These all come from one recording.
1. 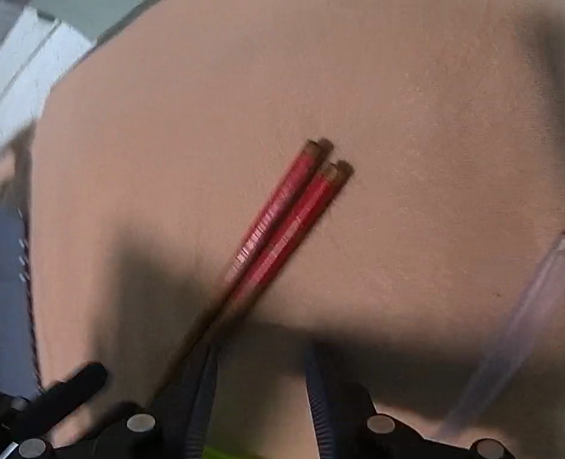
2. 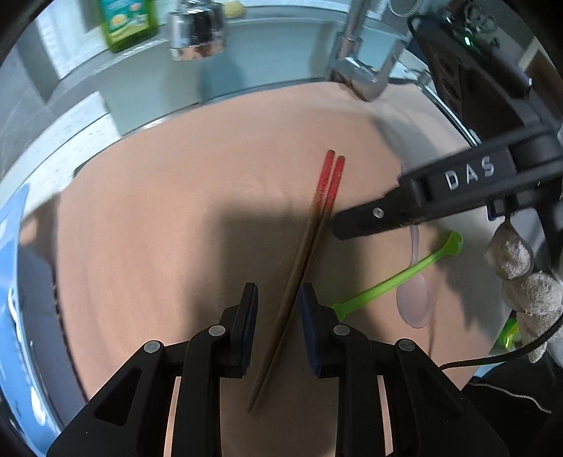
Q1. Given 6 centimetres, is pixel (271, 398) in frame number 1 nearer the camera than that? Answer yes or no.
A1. No.

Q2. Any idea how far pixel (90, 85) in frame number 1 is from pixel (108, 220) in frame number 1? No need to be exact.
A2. Approx. 10 centimetres.

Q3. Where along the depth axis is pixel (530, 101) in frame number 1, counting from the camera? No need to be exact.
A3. Approx. 8 centimetres.

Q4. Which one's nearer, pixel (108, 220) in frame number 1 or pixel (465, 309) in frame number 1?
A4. Pixel (465, 309) in frame number 1.

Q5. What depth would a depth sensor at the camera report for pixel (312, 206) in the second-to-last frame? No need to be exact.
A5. Approx. 12 centimetres.

